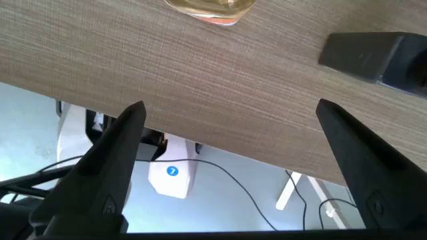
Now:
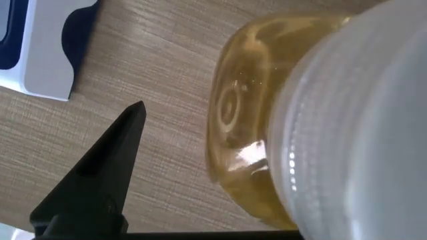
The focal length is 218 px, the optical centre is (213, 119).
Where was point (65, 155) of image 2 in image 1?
[68, 33]
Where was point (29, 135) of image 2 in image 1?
[37, 18]
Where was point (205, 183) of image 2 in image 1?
[179, 50]
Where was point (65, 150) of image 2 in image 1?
[68, 29]
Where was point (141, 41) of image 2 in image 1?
out of view
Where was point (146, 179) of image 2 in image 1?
[133, 50]
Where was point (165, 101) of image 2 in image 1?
out of view
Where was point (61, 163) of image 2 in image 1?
[67, 40]
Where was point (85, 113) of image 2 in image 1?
out of view
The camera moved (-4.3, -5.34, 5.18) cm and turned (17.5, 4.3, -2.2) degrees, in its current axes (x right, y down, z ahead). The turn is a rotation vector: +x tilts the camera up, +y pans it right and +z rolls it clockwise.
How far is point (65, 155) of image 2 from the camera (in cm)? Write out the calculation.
Same point in image 1: (68, 33)
Lens distortion: small
With the camera's turn undone = (68, 33) rotated by (-17.5, -4.3, 2.2) degrees = (57, 96)
Parallax in y = 96 - 155 = -59 px
Pixels from centre = 96 - 119 = -23 px
Depth = (focal length * move down - pixels from centre * move ahead) / parallax = (218 * (-5.34) - (-23) * 5.18) / (-59) = (-1164.12 - (-119.14)) / (-59) = -1044.98 / (-59) = 17.7 cm
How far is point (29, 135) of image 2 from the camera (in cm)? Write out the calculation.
Same point in image 1: (37, 18)
Lens distortion: small
With the camera's turn undone = (37, 18) rotated by (-17.5, -4.3, 2.2) degrees = (30, 81)
Parallax in y = 81 - 135 = -54 px
Pixels from centre = 81 - 119 = -38 px
Depth = (focal length * move down - pixels from centre * move ahead) / parallax = (218 * (-5.34) - (-38) * 5.18) / (-54) = (-1164.12 - (-196.84)) / (-54) = -967.28 / (-54) = 17.9 cm
